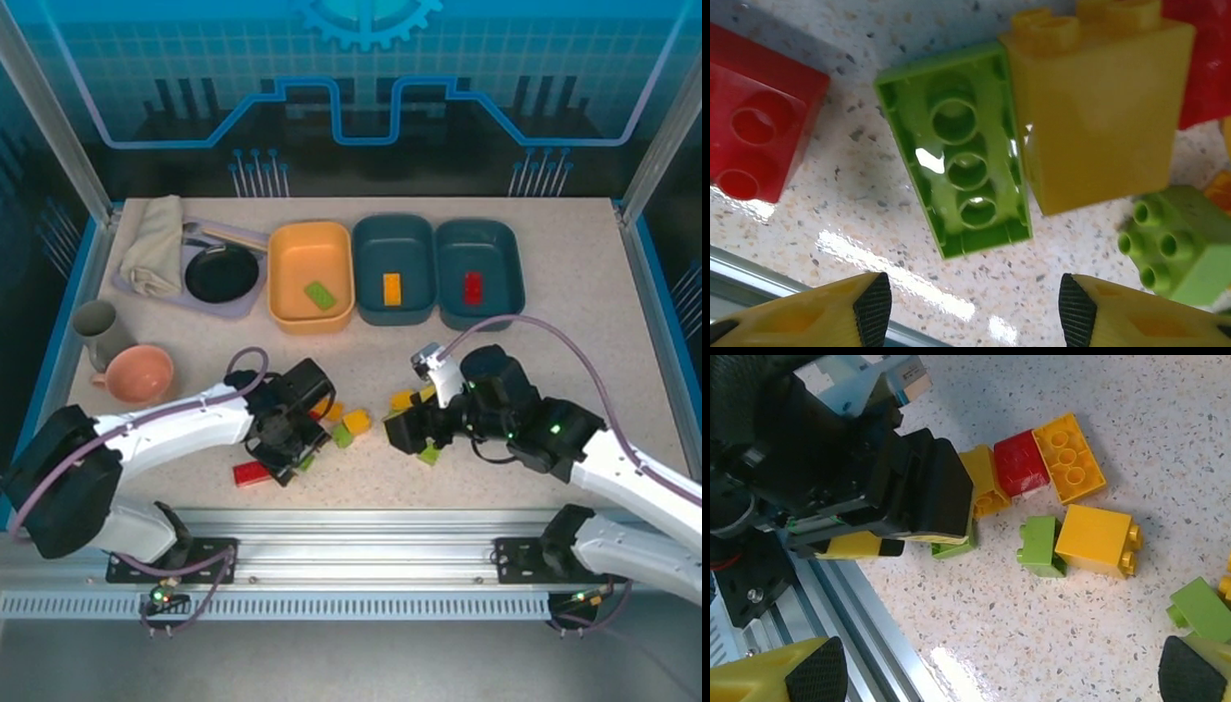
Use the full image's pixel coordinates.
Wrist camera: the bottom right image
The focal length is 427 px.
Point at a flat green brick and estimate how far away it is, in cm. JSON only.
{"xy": [1207, 611], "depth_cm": 20.8}
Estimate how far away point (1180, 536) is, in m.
0.257
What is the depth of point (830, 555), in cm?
25.6
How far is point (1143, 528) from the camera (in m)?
0.269
